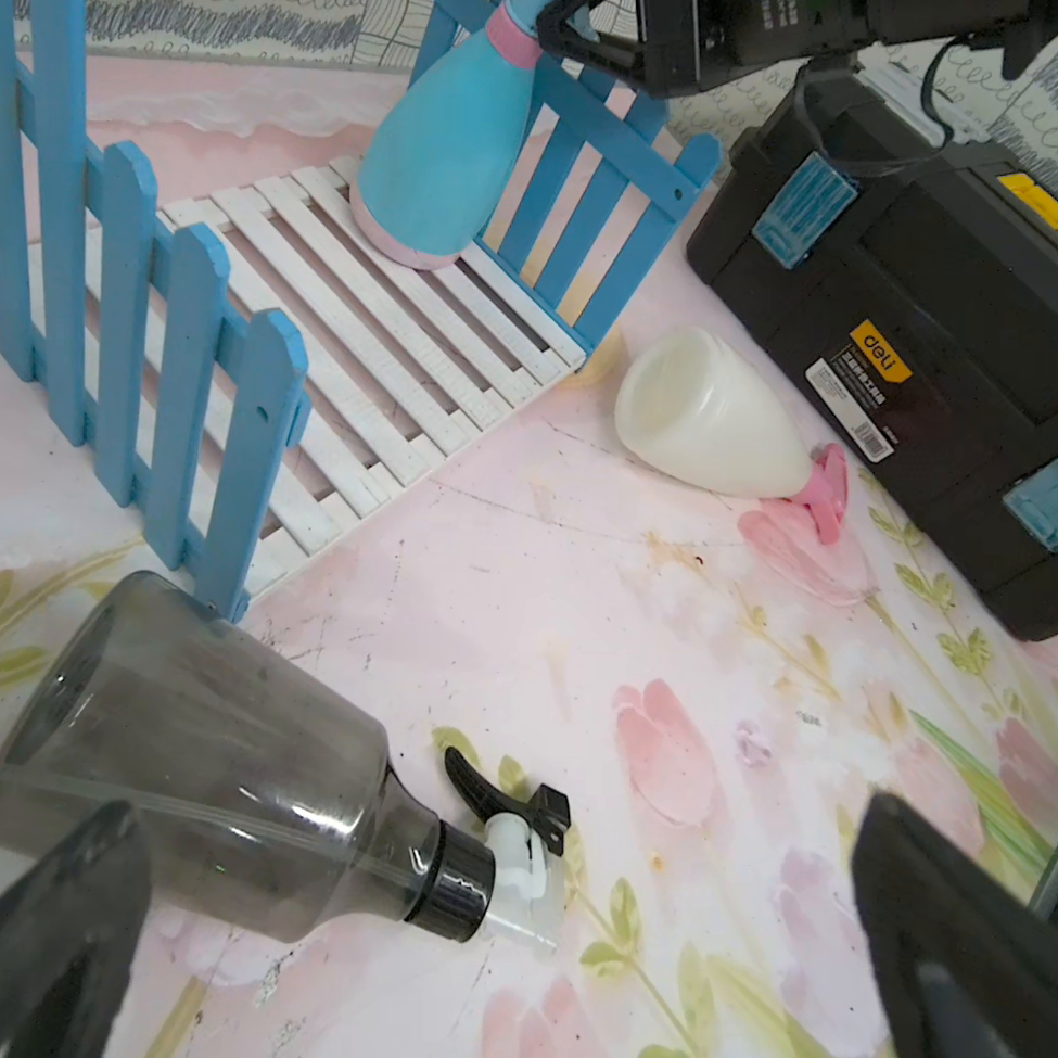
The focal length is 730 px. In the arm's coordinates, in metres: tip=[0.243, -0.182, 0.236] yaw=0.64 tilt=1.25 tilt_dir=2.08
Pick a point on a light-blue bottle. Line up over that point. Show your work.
Light-blue bottle: pixel (438, 163)
Where the gripper would land: (271, 1033)
Offset right in the picture ≈ 0.004 m
Offset up in the picture ≈ 0.359 m
Picture right, in the arm's axes = (cos(yaw), sin(yaw)) = (cos(0.64), sin(0.64)) = (0.802, 0.597)
Picture up, in the arm's axes = (-sin(yaw), cos(yaw)) = (-0.597, 0.802)
Move = offset right · picture right + offset up · picture up = 0.004 · (0.802, 0.597) + 0.359 · (-0.597, 0.802) = (-0.211, 0.290) m
Target = tip + move = (0.243, -0.182) + (-0.211, 0.290) = (0.032, 0.108) m
Distance to move = √((-0.211)² + 0.290²) = 0.359 m
Already lined up (within 0.02 m)? 0.359 ≥ 0.02, so no
